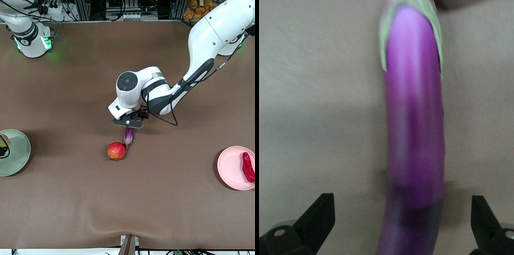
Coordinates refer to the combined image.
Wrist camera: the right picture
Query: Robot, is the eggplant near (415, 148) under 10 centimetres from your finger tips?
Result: yes
